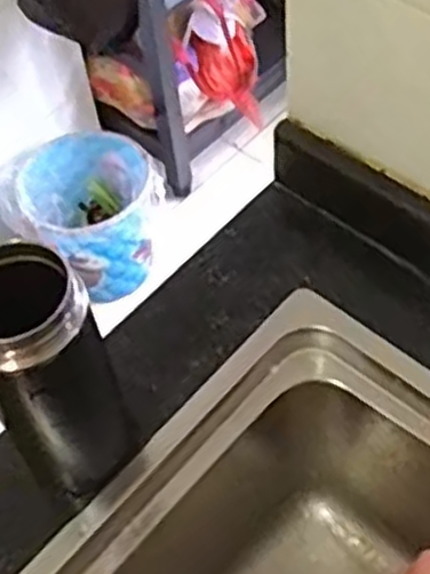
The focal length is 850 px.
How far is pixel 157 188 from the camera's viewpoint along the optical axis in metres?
1.436

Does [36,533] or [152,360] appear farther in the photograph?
[152,360]

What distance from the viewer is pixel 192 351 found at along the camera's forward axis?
609 mm

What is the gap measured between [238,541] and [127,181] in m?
0.966

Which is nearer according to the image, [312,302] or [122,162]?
[312,302]

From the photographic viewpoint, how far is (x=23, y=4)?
4.083 feet

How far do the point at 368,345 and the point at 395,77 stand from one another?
0.187m

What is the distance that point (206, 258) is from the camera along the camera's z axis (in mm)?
646

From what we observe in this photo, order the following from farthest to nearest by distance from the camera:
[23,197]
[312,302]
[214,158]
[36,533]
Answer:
[214,158], [23,197], [312,302], [36,533]

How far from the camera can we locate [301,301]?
61.3 centimetres

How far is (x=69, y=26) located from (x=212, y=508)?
85.7 cm

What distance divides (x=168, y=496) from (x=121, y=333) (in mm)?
126

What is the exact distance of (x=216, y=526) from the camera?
0.636 meters

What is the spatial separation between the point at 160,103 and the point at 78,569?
108.1 centimetres

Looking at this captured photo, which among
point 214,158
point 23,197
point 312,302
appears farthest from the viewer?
point 214,158

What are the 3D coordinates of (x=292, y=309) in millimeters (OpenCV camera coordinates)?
(56, 16, 610)

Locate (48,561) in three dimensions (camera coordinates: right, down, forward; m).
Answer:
(-0.097, 0.161, 0.527)

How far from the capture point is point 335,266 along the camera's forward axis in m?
0.650

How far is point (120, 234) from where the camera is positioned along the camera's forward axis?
139.6 centimetres

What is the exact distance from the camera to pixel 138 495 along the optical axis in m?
0.555

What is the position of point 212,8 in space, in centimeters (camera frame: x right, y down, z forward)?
(-0.6, -47.8, 142.8)

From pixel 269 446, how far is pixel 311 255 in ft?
0.480

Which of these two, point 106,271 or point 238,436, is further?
point 106,271
